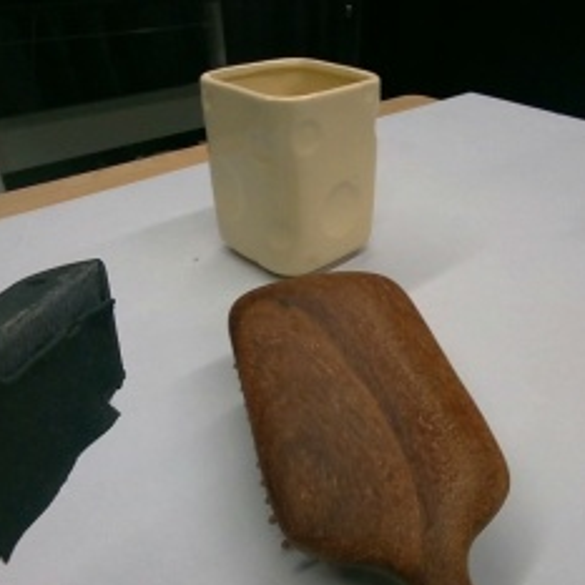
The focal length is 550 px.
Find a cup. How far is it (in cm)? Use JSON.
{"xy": [292, 106], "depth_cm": 26.5}
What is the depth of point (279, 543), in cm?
18.9
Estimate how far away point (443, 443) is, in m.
0.178
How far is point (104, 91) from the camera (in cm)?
159.2
